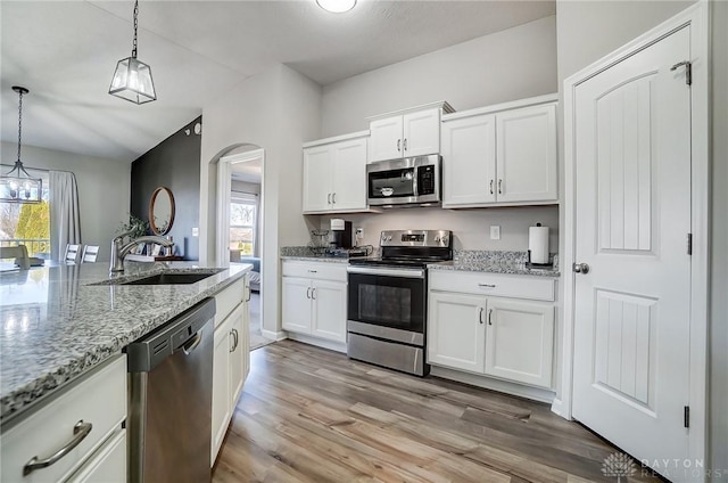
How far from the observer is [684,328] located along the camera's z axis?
1.41 m

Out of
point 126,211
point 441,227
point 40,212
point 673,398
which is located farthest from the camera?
point 126,211

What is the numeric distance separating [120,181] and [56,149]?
0.99 m

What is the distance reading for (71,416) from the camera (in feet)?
1.88

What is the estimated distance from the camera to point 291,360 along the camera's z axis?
2830 millimetres

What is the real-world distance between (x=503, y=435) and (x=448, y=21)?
311 centimetres

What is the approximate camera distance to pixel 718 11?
4.33 ft

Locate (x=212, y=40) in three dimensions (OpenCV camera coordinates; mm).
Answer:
(-1438, -1901, 3062)

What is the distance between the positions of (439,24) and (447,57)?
0.40 m

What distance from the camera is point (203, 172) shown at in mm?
4195

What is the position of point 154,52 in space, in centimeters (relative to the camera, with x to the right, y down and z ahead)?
(-212, -190, 326)

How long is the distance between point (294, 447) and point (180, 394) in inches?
36.0

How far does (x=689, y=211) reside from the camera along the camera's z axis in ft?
4.56

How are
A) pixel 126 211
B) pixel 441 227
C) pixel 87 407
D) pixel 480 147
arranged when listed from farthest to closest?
pixel 126 211 > pixel 441 227 > pixel 480 147 > pixel 87 407

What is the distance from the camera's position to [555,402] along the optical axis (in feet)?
6.70

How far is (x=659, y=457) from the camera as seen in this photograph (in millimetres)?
1478

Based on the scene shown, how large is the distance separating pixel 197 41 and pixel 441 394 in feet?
12.3

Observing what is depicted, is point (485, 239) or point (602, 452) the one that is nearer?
point (602, 452)

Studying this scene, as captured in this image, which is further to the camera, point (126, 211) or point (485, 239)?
point (126, 211)

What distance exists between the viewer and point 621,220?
5.50 ft

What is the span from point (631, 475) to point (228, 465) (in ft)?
6.19

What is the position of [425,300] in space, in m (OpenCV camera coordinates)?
(0.48, 0.46, 2.52)

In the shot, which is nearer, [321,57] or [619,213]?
[619,213]
